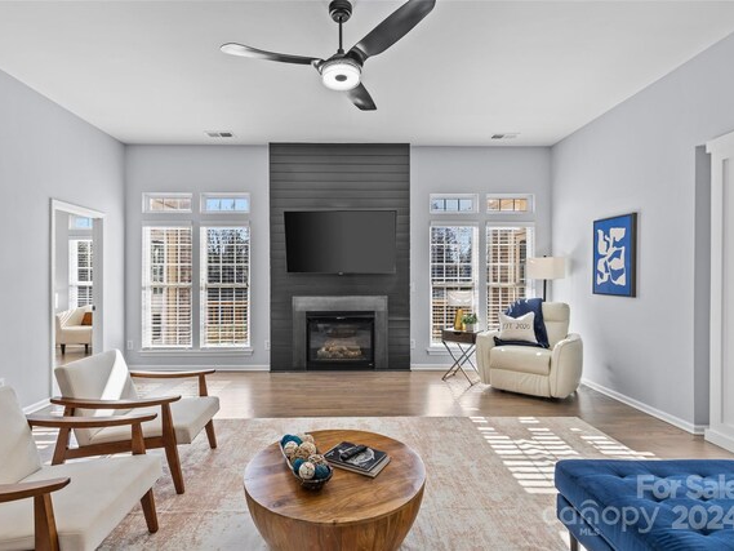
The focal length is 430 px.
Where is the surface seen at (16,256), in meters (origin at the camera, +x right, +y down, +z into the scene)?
(-3.23, -0.18, 3.86)

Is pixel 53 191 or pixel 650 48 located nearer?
pixel 650 48

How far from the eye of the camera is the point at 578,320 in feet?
18.1

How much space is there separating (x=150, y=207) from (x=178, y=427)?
4.35m

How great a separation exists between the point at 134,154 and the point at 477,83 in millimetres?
4641

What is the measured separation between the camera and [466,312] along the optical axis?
6.08m

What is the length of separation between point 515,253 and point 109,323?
18.3 feet

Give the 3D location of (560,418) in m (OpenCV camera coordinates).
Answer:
(1.78, 1.32, 3.99)

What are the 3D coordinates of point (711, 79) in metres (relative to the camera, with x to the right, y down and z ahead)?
(2.73, -1.56, 3.47)

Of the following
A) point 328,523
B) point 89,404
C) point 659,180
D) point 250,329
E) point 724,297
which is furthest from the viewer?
point 250,329

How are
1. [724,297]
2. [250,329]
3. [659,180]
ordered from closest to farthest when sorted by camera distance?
[724,297], [659,180], [250,329]

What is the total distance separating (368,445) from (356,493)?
488 mm

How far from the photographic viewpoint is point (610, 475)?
1812mm

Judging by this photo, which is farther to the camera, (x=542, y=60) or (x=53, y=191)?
(x=53, y=191)

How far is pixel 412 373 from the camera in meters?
5.79

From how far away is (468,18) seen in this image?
304cm

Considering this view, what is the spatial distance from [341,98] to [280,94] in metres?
0.61

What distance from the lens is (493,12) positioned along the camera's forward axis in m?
2.97

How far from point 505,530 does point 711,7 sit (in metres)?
3.58

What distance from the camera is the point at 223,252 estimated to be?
598 cm

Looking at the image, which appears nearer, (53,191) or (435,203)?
(53,191)

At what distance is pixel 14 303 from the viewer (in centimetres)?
385

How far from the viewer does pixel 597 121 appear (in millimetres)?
5044
